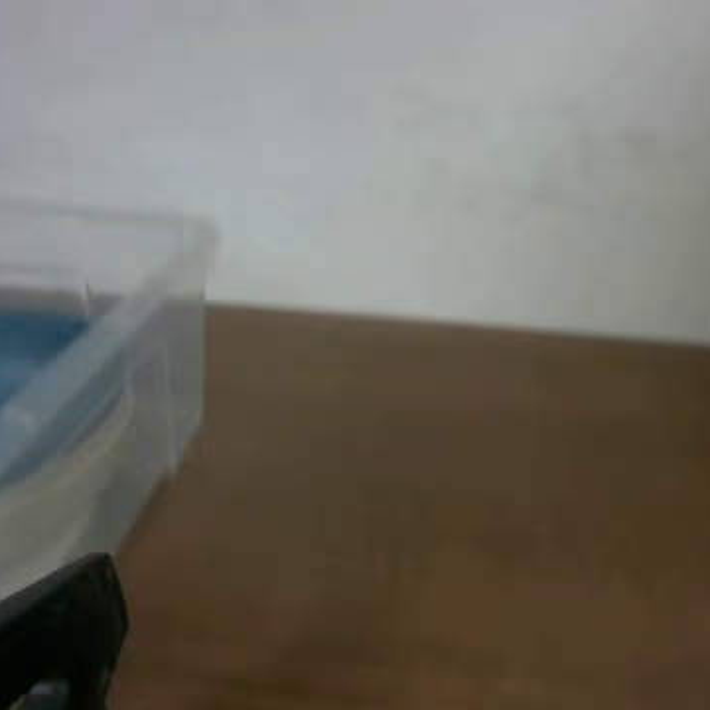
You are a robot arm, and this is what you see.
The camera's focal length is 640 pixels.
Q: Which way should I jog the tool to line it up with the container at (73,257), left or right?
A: left
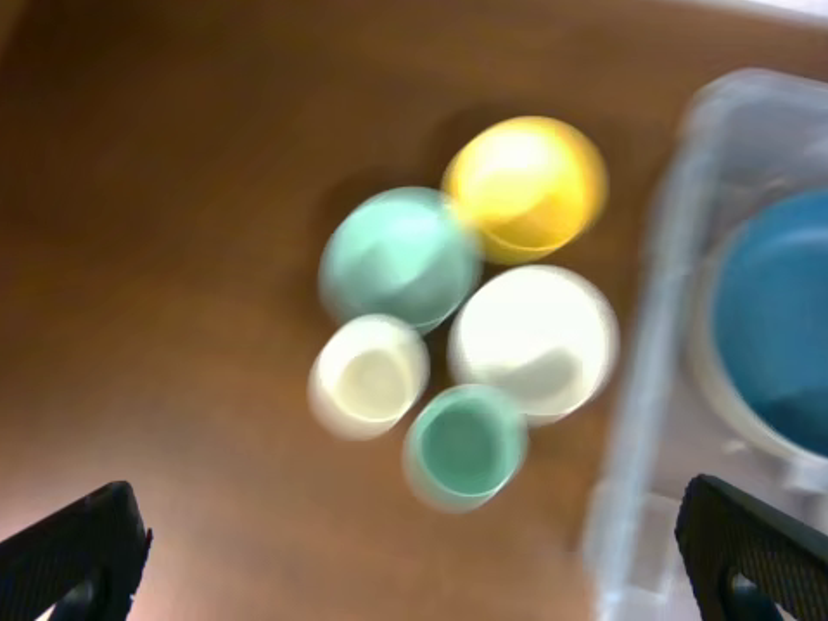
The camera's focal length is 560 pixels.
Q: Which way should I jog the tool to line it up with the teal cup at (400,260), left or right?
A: left
